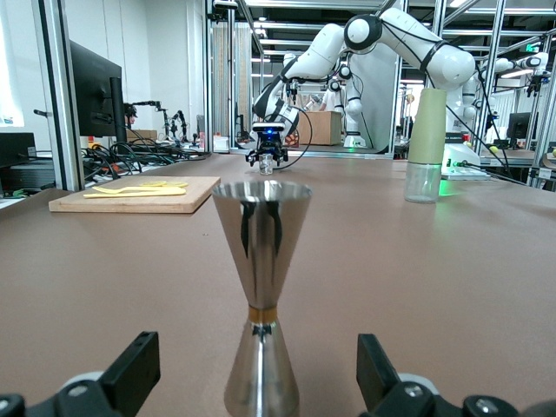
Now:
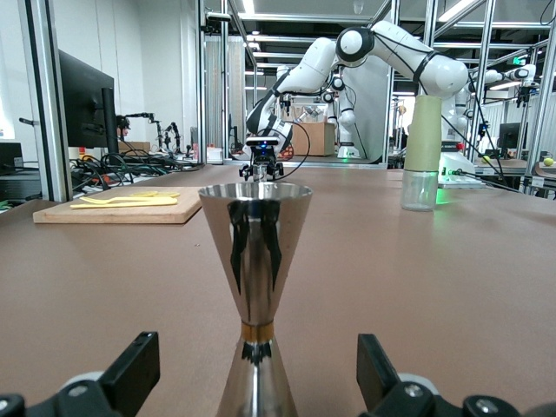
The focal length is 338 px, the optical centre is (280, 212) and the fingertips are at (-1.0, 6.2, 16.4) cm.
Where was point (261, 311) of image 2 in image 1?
[266, 296]
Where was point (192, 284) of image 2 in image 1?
[201, 271]
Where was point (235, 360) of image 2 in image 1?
[243, 340]
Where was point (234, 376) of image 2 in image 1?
[242, 354]
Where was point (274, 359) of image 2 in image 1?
[277, 339]
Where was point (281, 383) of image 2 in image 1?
[284, 361]
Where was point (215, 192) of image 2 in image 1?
[227, 192]
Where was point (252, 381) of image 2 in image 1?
[257, 358]
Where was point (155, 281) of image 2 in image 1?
[167, 269]
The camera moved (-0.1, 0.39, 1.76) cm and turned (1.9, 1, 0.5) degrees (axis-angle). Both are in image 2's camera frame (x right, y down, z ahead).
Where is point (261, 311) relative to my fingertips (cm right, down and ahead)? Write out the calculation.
Match in image 1: (266, 296)
Lens distortion: small
Corrected for the turn = (266, 296) rotated by (-1.9, -1, -0.5) degrees = (261, 308)
Disparity in y = 308 − 311 = -3 px, too small to triangulate
Depth ≈ 14.0 cm
Right of the camera = (x − centre x) × depth ÷ focal length = (261 − 280) × 14.0 ÷ 338 = -0.8 cm
Down from the camera = (y − centre y) × depth ÷ focal length = (311 − 212) × 14.0 ÷ 338 = 4.1 cm
From the fingertips = (right, down, depth) − fingertips = (-0.8, 4.1, 14.0) − (-1.0, 6.2, 16.4) = (0.2, -2.1, -2.4) cm
Between the fingers? no
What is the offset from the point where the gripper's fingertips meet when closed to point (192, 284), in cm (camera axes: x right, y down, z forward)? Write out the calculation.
Match in image 1: (201, 271)
Lens distortion: small
Corrected for the turn = (201, 271) rotated by (-1.9, -1, -0.5) degrees = (195, 284)
Disparity in x = 195 − 192 = 3 px, too small to triangulate
Depth ≈ 32.2 cm
Right of the camera = (x − centre x) × depth ÷ focal length = (192 − 280) × 32.2 ÷ 338 = -8.4 cm
Down from the camera = (y − centre y) × depth ÷ focal length = (284 − 212) × 32.2 ÷ 338 = 6.9 cm
From the fingertips = (right, down, depth) − fingertips = (-8.4, 6.9, 32.2) − (-1.0, 6.2, 16.4) = (-7.4, 0.7, 15.8) cm
Between the fingers? no
